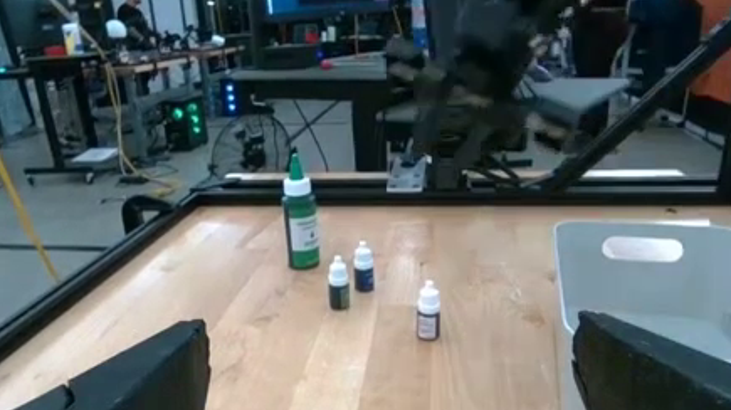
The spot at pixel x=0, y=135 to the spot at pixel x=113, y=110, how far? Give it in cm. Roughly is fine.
155 centimetres
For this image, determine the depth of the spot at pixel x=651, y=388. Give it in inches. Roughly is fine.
3 inches
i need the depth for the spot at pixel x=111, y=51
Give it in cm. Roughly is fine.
391 centimetres
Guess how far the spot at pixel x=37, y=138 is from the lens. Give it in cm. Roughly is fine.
536 centimetres
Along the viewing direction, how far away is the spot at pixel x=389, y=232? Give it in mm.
668 millimetres
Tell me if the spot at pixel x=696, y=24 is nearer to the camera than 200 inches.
yes
